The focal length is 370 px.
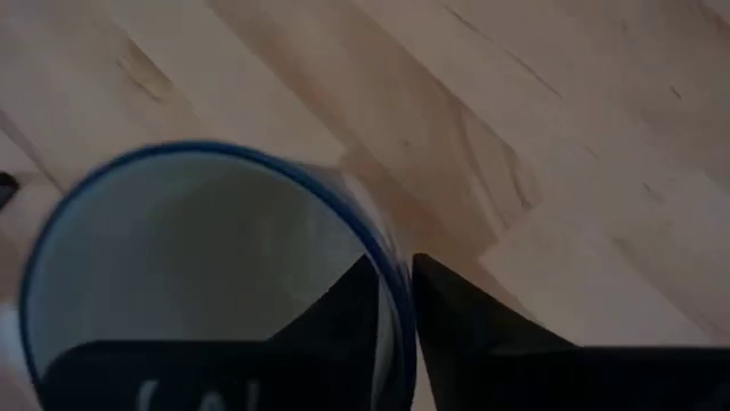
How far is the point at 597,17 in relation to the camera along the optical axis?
0.15 meters

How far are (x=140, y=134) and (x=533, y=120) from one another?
19.5 centimetres

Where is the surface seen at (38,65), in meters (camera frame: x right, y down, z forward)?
(-0.182, -0.079, 0.202)

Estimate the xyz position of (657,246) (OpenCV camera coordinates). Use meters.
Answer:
(0.123, 0.016, 0.155)

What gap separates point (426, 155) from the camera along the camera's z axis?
0.17 m

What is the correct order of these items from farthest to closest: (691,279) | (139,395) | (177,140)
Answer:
1. (177,140)
2. (691,279)
3. (139,395)

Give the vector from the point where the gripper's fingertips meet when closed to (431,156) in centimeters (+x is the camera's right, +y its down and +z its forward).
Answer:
(1.9, -4.3, 5.9)

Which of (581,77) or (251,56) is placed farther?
(251,56)

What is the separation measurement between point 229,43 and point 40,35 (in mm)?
113

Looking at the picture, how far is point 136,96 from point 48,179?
2.85 inches

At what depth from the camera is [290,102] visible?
179 millimetres

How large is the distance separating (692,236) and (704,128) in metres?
0.04

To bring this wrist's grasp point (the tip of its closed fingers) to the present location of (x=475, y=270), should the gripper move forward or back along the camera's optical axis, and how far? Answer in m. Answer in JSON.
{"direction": "forward", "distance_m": 0.058}

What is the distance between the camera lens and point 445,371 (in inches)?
3.04

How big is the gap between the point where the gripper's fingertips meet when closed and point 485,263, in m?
0.07

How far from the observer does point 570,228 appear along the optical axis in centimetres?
16.0

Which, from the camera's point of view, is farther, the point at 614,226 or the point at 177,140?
the point at 177,140

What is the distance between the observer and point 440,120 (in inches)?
6.59

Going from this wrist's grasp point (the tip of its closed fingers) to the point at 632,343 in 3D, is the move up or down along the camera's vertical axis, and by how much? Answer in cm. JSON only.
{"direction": "down", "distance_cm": 3.9}

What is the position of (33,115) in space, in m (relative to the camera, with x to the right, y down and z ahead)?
(-0.187, -0.052, 0.204)

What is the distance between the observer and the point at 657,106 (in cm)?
15.2

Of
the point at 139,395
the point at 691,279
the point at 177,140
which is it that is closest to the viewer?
the point at 139,395

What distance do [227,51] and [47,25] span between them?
10.8 centimetres

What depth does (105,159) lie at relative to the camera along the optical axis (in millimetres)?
198

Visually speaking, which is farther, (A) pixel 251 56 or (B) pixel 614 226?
(A) pixel 251 56

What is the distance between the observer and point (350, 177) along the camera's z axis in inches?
6.91

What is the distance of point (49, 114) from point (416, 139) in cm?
20.3
